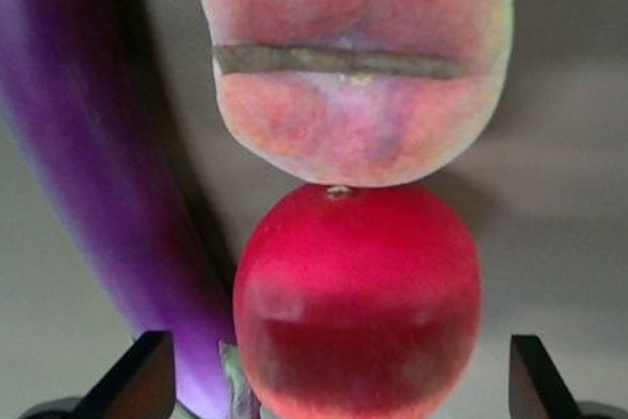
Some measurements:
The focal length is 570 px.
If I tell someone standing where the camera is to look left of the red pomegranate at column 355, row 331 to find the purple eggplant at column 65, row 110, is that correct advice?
yes
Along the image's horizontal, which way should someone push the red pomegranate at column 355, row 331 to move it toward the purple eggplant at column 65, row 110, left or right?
left
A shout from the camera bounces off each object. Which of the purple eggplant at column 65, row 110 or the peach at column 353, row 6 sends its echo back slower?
the purple eggplant
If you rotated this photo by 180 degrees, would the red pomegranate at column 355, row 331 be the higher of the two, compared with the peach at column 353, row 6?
yes
